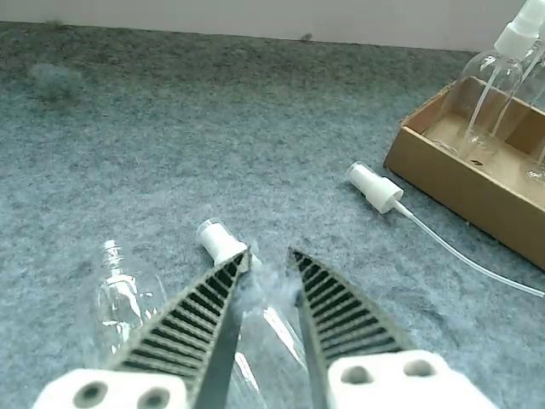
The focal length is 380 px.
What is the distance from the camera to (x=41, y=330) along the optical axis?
0.18 m

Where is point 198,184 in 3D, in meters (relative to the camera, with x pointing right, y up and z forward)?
(-0.052, 0.013, 0.270)

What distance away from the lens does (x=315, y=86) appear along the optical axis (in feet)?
1.29

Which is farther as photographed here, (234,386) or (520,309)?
(520,309)

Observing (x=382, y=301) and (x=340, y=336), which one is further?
(x=382, y=301)

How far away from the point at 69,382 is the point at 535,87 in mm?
380

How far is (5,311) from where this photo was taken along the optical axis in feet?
0.61

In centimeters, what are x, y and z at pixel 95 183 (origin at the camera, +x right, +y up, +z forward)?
(-11.6, 1.3, 25.2)

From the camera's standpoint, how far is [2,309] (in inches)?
7.38

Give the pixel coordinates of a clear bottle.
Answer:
[265, 337]

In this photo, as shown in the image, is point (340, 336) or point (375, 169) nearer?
point (340, 336)

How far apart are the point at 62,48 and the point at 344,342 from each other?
37.8cm

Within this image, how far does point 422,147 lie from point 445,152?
0.02m

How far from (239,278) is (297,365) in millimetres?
87

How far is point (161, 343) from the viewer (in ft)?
0.29

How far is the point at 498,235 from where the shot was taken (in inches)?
11.23

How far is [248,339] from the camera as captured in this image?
0.19 meters

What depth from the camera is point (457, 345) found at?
0.22 m
